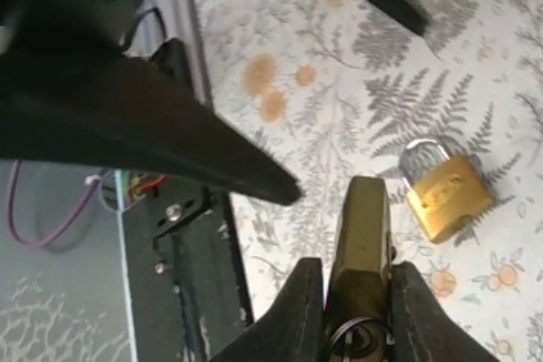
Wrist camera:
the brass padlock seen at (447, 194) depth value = 16.6 inches
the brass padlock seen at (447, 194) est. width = 1.8 inches
